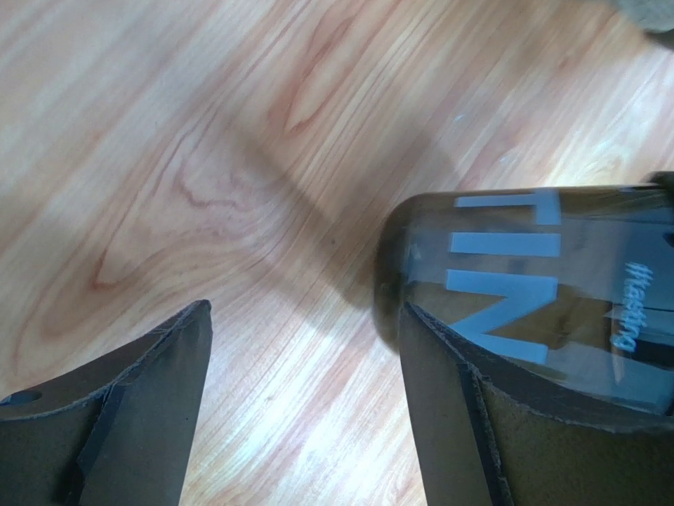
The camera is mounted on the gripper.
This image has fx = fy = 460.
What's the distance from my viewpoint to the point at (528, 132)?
24.3 centimeters.
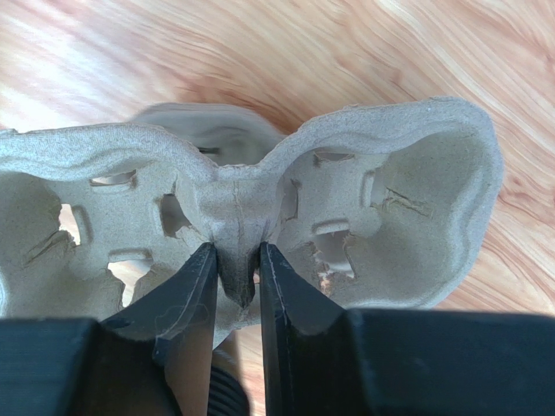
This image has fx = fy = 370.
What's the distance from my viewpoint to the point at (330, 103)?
26.0 centimeters.
